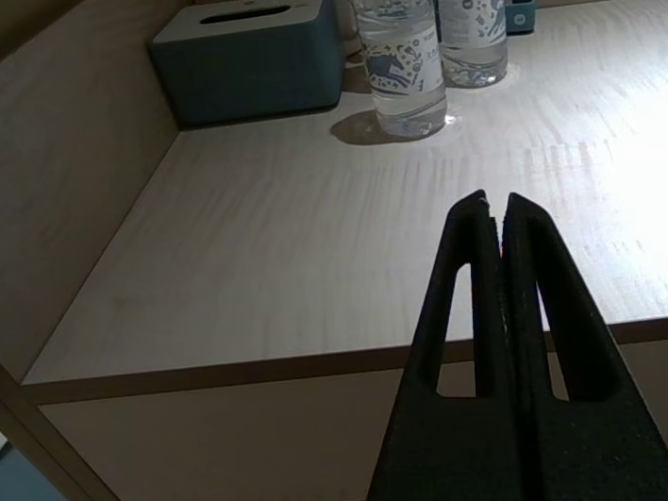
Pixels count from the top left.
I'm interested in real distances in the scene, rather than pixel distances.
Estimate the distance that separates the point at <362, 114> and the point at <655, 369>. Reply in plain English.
359 mm or so.

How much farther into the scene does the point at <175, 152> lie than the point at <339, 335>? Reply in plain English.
Looks like 226 mm.

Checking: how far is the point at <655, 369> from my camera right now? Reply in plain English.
Somewhere near 357 mm.

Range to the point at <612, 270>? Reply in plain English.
Somewhere near 370 mm.

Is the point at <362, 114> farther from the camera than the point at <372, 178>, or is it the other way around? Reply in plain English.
It would be the point at <362, 114>.

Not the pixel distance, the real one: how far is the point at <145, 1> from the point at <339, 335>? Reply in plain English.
Close to 404 mm.

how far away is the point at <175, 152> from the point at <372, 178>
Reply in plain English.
211 mm

